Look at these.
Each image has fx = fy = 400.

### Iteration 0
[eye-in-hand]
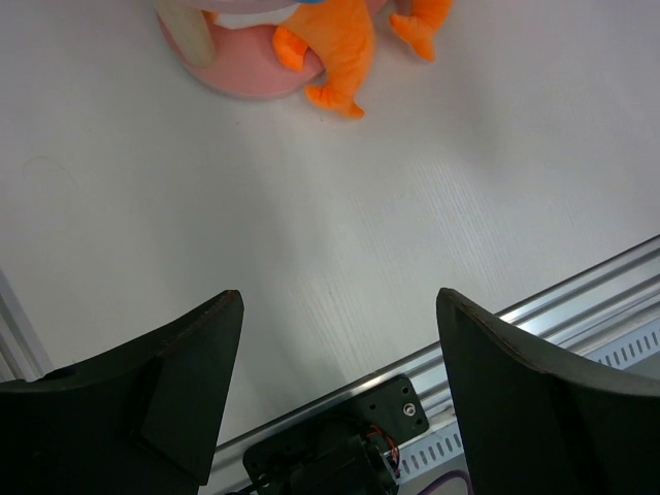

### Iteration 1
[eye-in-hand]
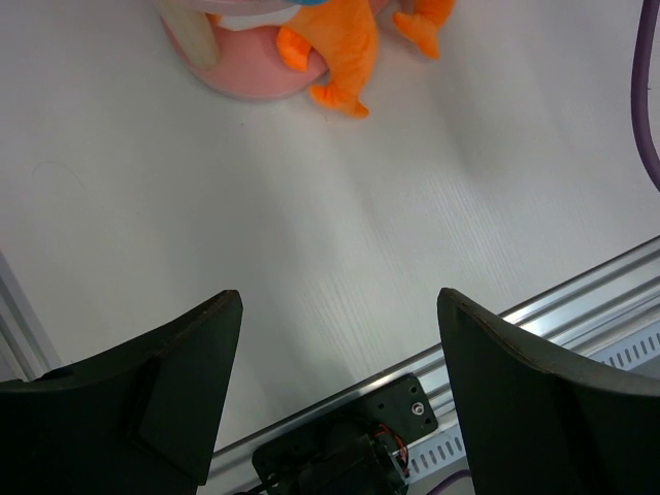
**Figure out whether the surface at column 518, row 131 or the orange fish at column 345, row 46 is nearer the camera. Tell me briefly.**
Pretty sure it's the orange fish at column 345, row 46.

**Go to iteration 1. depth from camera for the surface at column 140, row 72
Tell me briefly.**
About 39.7cm from the camera.

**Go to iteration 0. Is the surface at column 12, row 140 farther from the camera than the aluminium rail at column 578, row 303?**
No

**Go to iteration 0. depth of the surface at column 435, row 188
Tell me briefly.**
Somewhere near 44.0cm.

